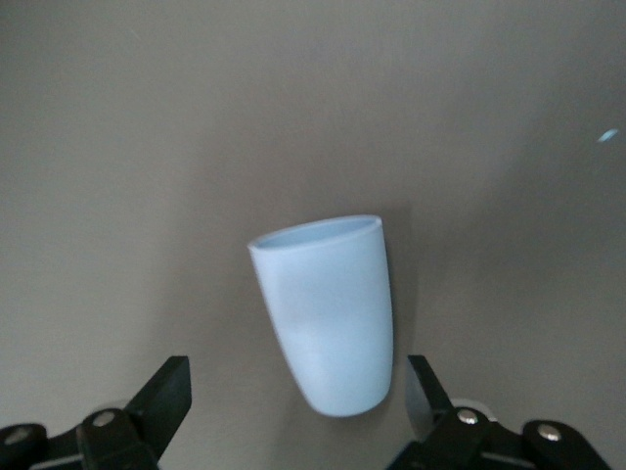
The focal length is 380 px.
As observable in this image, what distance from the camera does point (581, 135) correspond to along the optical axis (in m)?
0.231

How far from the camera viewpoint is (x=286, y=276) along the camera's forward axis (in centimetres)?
20.1

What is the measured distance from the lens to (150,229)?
0.919ft

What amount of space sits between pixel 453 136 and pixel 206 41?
0.596 ft

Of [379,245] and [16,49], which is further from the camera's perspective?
[16,49]

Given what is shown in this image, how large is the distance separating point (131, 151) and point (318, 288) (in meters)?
0.183

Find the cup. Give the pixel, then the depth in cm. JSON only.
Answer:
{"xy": [327, 313], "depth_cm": 20.3}

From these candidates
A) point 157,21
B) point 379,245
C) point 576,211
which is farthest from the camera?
point 157,21

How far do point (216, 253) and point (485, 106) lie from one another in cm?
20.6

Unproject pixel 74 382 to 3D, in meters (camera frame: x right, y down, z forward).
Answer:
(-0.193, 0.117, 0.300)

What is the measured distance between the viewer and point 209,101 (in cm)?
26.7

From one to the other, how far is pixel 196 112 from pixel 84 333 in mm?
193

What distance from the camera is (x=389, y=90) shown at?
24.7cm

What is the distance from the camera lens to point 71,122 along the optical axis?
0.935ft

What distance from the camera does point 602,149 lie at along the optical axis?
0.230 m

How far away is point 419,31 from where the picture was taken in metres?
0.242

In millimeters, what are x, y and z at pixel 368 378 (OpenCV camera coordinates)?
(31, 84, 224)
